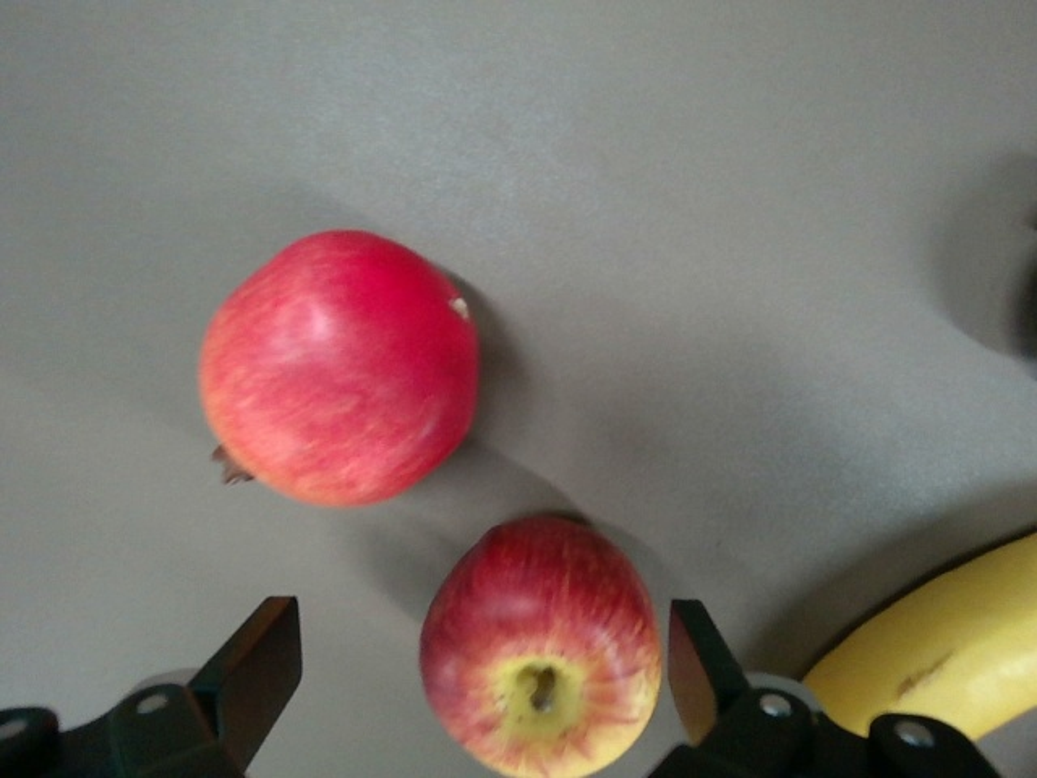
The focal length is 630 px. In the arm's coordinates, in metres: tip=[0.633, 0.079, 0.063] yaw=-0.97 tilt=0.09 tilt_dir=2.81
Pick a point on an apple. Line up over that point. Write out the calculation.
Apple: pixel (541, 666)
Going straight down, the gripper lands at: (486, 625)
Gap right in the image ≈ 0.013 m
Gap up in the image ≈ -0.014 m
Image right, in the arm's axes = (cos(yaw), sin(yaw)) = (cos(-0.97), sin(-0.97)) = (0.565, -0.825)
Image up, in the arm's axes = (-sin(yaw), cos(yaw)) = (0.825, 0.565)
Move = gap right * image right + gap up * image up = 0.013 * (0.565, -0.825) + (-0.014) * (0.825, 0.565) = (-0.004, -0.019) m
New position = tip + move = (0.633, 0.079) + (-0.004, -0.019) = (0.629, 0.060) m
Distance to move = sqrt((-0.004)^2 + (-0.019)^2) = 0.019 m
Lined up before moving (within 0.02 m)? 0.019 < 0.02, so yes
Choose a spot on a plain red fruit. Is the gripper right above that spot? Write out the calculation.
Plain red fruit: pixel (341, 368)
Going straight down, the gripper lands at: (486, 625)
Gap right in the image ≈ -0.032 m
Gap up in the image ≈ 0.070 m
Image right, in the arm's axes = (cos(yaw), sin(yaw)) = (cos(-0.97), sin(-0.97)) = (0.565, -0.825)
Image up, in the arm's axes = (-sin(yaw), cos(yaw)) = (0.825, 0.565)
Move = gap right * image right + gap up * image up = -0.032 * (0.565, -0.825) + 0.070 * (0.825, 0.565) = (0.040, 0.066) m
New position = tip + move = (0.633, 0.079) + (0.040, 0.066) = (0.673, 0.145) m
Distance to move = sqrt(0.040^2 + 0.066^2) = 0.077 m
Lined up (within 0.02 m)? 0.077 >= 0.02, so no
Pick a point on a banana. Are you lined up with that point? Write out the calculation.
Banana: pixel (932, 655)
Going straight down, the gripper lands at: (486, 625)
Gap right in the image ≈ 0.133 m
Gap up in the image ≈ -0.025 m
Image right, in the arm's axes = (cos(yaw), sin(yaw)) = (cos(-0.97), sin(-0.97)) = (0.565, -0.825)
Image up, in the arm's axes = (-sin(yaw), cos(yaw)) = (0.825, 0.565)
Move = gap right * image right + gap up * image up = 0.133 * (0.565, -0.825) + (-0.025) * (0.825, 0.565) = (0.055, -0.124) m
New position = tip + move = (0.633, 0.079) + (0.055, -0.124) = (0.688, -0.045) m
Distance to move = sqrt(0.055^2 + (-0.124)^2) = 0.136 m
Lined up (within 0.02 m)? 0.136 >= 0.02, so no
